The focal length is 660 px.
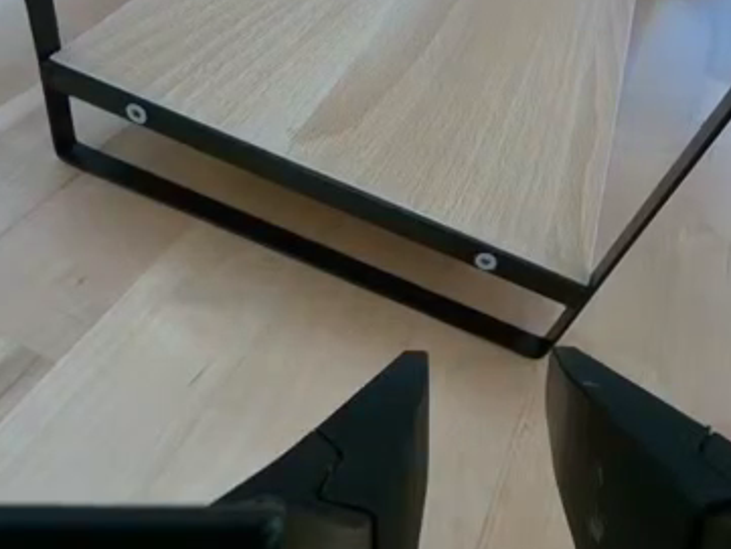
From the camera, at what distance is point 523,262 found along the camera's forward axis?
0.217m

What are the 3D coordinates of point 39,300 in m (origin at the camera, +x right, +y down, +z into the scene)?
(-0.105, 0.008, 0.219)

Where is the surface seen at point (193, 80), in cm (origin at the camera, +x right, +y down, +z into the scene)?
(-6.0, -6.9, 23.7)

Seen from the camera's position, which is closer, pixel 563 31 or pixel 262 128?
pixel 262 128

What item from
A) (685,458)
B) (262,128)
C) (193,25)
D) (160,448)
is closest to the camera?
(685,458)

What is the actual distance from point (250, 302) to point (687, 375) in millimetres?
176

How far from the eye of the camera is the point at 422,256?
10.45 inches

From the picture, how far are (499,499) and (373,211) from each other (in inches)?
4.06

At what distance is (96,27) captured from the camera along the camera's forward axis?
242mm

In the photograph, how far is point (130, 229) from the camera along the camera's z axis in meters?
0.245

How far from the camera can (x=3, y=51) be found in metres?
0.290

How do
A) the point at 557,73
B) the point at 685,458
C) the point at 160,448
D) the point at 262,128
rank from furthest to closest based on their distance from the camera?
1. the point at 557,73
2. the point at 262,128
3. the point at 160,448
4. the point at 685,458

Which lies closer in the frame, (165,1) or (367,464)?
(367,464)

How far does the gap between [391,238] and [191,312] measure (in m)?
0.085

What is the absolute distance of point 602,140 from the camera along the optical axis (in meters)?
0.269

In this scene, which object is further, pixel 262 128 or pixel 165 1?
pixel 165 1

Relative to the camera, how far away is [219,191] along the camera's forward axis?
0.869ft

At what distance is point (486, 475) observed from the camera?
21.3 centimetres

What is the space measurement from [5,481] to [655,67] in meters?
0.414

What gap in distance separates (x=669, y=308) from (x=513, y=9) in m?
0.166

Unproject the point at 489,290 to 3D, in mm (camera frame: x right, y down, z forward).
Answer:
(50, 7, 262)

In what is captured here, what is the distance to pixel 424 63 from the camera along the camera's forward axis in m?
0.275

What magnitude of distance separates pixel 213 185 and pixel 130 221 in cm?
3.6
